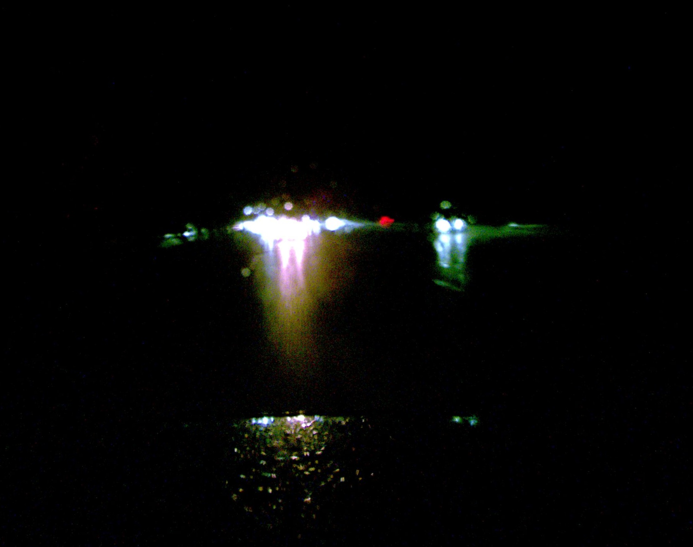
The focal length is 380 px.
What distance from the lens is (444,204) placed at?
9.75 feet

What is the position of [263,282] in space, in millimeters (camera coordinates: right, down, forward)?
(-2290, 263, 10490)

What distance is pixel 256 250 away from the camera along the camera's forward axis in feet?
70.9

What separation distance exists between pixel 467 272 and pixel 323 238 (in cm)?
1888

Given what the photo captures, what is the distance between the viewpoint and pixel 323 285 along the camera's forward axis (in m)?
9.51

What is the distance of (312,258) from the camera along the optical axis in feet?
52.0

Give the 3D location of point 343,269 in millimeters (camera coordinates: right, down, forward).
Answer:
(-111, -129, 12202)

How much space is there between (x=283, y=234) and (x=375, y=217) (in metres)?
29.4

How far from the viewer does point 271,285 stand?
9.81 m

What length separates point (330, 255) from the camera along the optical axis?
16569 millimetres

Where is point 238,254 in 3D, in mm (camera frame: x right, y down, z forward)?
(-5696, -982, 19789)

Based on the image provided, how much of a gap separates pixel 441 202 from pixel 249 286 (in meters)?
7.72

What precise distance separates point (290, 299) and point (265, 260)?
8128 millimetres

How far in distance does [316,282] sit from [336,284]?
0.62m

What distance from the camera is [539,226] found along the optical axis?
2550 centimetres

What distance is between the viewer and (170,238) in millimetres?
21926

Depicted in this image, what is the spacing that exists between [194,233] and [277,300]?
24709 millimetres

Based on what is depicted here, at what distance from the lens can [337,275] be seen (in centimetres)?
1110
